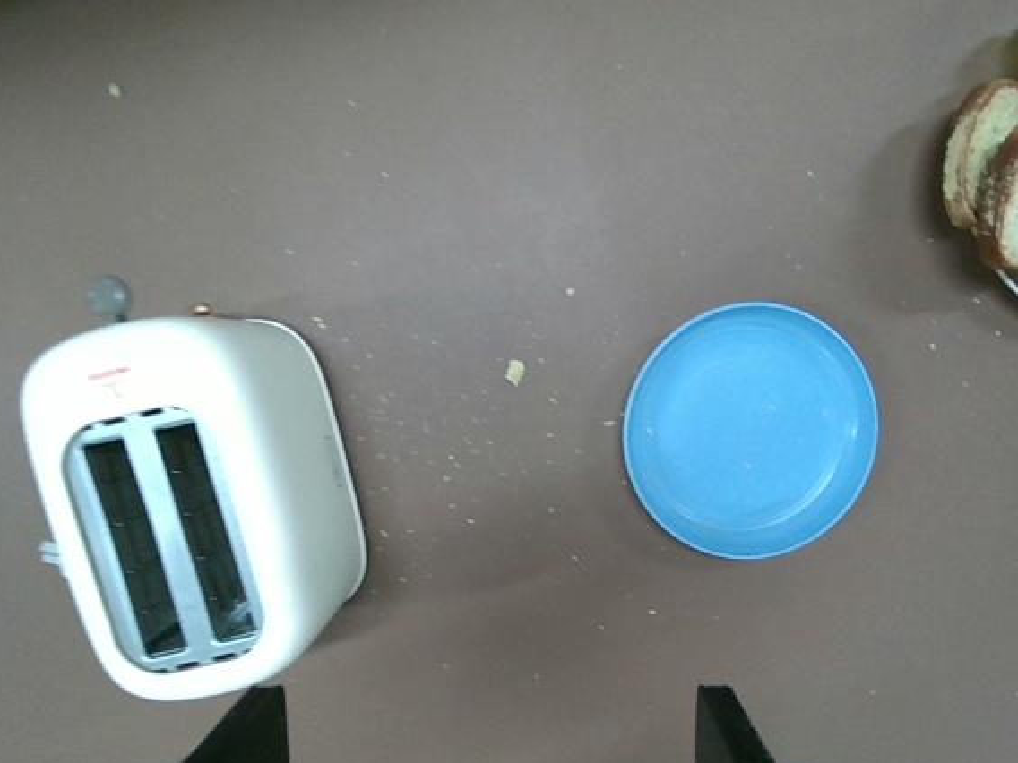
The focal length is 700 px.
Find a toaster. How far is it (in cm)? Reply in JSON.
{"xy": [187, 452], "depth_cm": 40.5}
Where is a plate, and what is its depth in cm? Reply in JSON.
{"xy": [753, 412], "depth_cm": 54.6}
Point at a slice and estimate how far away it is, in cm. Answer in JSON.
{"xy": [995, 106], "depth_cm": 47.9}
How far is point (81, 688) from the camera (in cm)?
56.3
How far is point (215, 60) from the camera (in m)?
0.509
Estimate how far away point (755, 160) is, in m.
0.529
